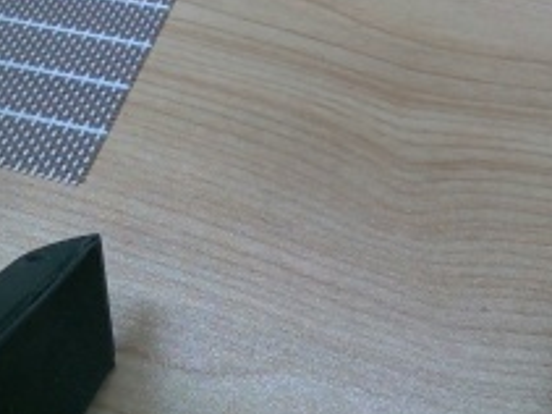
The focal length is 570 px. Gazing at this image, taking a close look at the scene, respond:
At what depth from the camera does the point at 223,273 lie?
106mm

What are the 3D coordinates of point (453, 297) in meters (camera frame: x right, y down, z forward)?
(0.033, 0.016, 0.101)

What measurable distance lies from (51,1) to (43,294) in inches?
3.86

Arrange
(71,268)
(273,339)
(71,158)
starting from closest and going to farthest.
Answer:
(71,268), (273,339), (71,158)

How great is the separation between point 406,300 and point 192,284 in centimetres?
3.9

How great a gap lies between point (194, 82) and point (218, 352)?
0.199 ft

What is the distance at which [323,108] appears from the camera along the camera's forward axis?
12.3 centimetres

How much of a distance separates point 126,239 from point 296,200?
0.034 metres

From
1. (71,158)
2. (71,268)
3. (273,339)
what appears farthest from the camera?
(71,158)

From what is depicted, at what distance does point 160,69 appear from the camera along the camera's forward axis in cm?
13.1

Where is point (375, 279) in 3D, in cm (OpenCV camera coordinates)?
(1.9, 1.3, 10.4)

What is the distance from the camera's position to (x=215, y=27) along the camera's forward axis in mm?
136

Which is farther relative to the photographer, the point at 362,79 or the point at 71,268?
the point at 362,79

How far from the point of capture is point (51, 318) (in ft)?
0.235

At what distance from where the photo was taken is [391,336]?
0.099m

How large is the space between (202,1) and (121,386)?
0.300 feet

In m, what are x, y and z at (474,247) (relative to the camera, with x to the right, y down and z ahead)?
(0.038, 0.008, 0.106)

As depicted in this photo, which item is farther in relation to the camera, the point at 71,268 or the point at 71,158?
the point at 71,158

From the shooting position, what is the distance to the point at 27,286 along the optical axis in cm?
7.2

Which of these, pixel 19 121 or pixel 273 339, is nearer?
pixel 273 339

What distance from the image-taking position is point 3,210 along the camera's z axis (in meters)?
0.116

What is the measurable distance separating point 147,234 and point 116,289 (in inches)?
0.47

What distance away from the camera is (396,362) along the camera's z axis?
0.096m
